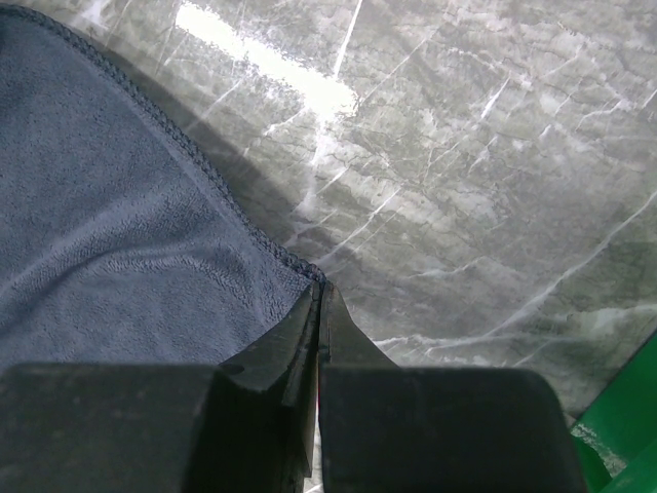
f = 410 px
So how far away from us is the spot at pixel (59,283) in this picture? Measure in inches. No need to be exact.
Roughly 8 inches.
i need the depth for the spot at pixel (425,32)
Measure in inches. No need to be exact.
Roughly 6 inches.
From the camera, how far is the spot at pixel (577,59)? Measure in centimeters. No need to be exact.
Roughly 15 centimeters.
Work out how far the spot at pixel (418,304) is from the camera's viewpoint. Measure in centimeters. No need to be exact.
Roughly 19 centimeters.
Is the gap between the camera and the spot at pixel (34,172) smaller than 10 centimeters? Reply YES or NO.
NO.
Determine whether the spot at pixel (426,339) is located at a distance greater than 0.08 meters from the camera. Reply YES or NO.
YES.
